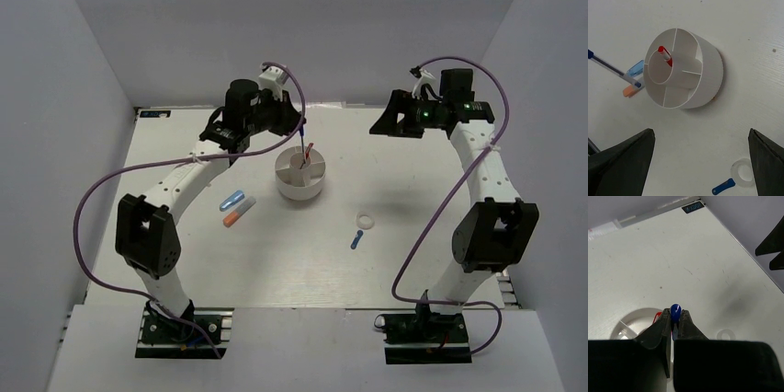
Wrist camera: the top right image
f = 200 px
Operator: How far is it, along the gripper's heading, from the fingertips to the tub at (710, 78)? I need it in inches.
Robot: Looking down the gripper's axis, the fingertips are behind the tub at (710, 78) by 7.3in.
